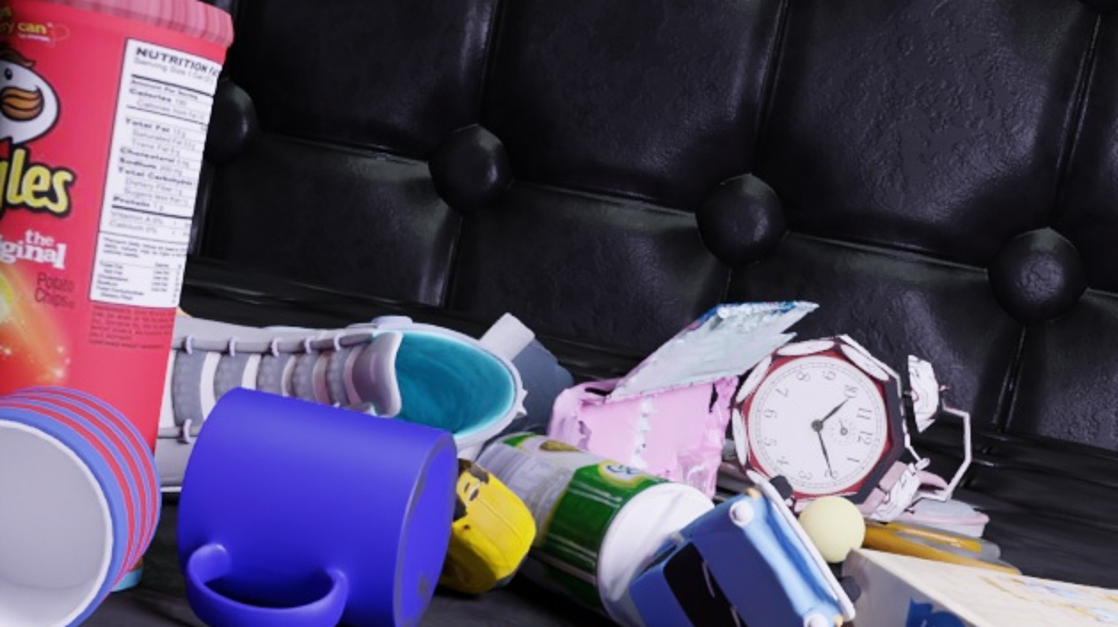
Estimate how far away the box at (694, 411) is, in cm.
89.5
